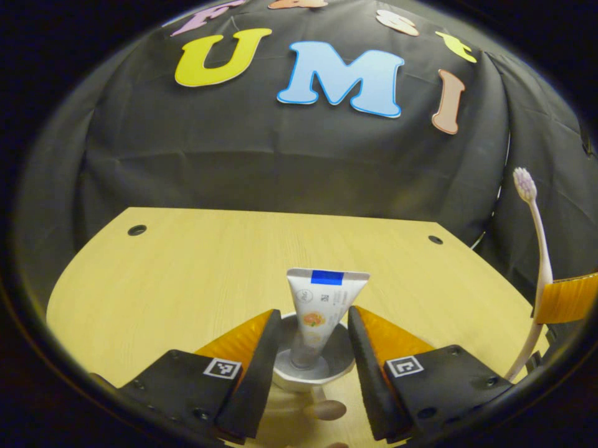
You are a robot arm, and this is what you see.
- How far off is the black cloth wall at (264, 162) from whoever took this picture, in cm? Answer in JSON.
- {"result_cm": 58.2}
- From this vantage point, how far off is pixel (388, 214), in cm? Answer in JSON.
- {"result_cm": 66.9}
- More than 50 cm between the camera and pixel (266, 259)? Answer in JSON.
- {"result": false}
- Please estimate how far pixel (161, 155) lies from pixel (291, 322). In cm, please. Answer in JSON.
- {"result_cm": 70.8}
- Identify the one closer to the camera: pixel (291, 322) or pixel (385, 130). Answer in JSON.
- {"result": "pixel (291, 322)"}
